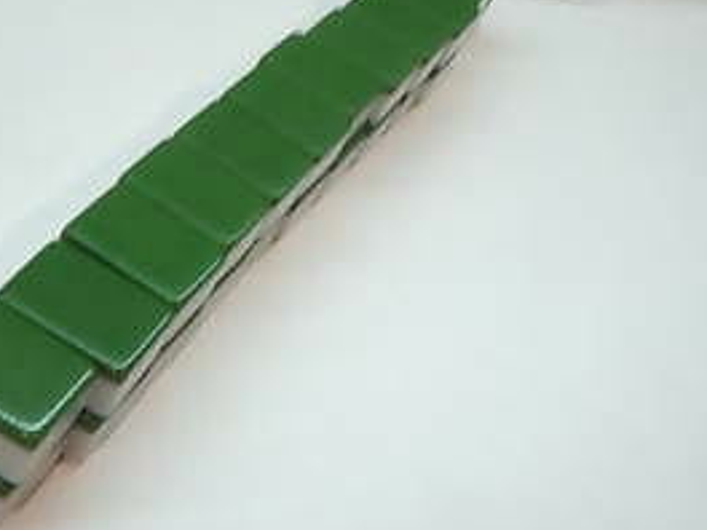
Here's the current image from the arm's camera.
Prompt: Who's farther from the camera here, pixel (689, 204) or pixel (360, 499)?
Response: It's pixel (689, 204).

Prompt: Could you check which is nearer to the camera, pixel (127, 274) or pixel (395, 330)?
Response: That would be pixel (127, 274).

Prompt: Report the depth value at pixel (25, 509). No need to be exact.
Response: The depth is 35 cm.

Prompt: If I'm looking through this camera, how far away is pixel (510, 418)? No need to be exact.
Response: 45 cm or so.

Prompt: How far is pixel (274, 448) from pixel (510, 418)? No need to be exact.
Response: Roughly 10 cm in a straight line.

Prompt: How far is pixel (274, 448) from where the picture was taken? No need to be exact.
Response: Roughly 40 cm from the viewpoint.

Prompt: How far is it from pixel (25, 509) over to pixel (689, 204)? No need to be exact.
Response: ~37 cm

